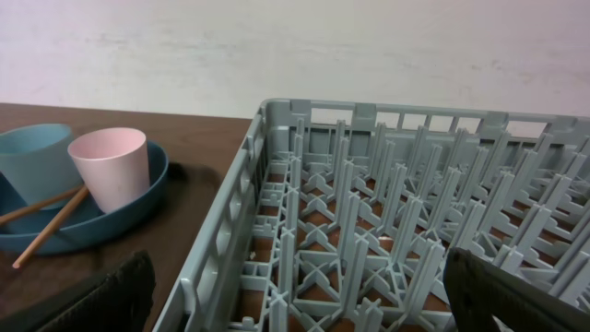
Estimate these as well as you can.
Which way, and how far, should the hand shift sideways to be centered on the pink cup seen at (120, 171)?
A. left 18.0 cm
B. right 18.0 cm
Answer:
A
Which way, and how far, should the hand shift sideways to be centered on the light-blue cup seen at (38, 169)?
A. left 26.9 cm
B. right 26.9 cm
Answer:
A
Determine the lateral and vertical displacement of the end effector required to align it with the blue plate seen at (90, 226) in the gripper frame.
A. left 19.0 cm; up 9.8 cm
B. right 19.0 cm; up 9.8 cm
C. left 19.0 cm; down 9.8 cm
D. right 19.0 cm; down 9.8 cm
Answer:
C
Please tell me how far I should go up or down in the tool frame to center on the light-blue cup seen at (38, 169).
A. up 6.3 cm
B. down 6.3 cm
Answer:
B
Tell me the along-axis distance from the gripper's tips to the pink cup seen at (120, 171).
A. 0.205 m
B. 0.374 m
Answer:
A
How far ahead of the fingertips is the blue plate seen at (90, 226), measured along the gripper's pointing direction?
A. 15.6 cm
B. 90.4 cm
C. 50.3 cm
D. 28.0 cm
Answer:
A
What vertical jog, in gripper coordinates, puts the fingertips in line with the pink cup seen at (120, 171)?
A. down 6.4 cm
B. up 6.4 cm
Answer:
A
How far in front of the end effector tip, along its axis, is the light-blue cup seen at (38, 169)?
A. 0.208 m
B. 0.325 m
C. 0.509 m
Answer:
A
